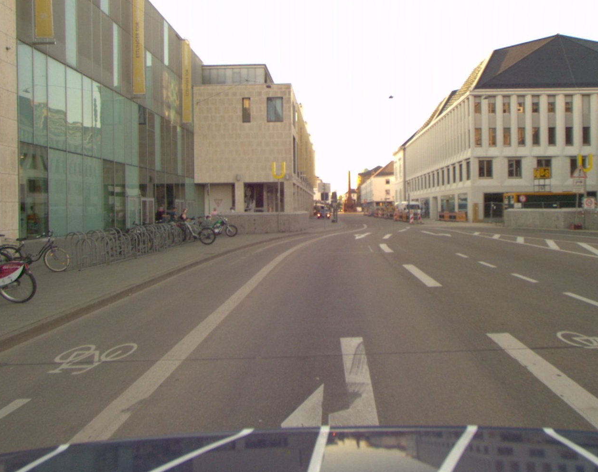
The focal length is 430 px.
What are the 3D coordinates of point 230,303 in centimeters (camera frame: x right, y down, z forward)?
(-117, 117, 777)

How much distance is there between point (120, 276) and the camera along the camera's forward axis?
1100cm

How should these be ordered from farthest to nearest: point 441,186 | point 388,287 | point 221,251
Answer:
point 441,186
point 221,251
point 388,287

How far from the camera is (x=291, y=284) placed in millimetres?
9424

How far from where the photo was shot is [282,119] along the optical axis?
142 feet

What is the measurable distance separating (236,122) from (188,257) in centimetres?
3153

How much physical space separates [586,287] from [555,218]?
19.4m

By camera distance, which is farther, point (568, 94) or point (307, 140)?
point (307, 140)

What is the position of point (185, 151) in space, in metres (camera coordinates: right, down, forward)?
(-11.37, -8.57, 44.10)

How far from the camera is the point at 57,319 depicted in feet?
22.1

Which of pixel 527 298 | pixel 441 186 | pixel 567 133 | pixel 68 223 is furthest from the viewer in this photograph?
pixel 441 186

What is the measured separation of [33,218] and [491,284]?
86.7ft

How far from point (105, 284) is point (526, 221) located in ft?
87.5

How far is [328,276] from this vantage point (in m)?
10.1

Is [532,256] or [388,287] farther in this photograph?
[532,256]

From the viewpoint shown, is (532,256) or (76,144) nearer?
(532,256)

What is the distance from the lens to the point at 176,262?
13.2 metres

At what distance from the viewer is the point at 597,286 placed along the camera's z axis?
24.9ft

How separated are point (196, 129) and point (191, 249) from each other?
96.3 ft

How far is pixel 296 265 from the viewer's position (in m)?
12.3

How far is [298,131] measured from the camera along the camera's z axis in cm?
4850

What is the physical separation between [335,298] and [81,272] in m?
7.42

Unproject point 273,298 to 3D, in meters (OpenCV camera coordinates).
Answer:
(-0.45, 1.12, 7.99)
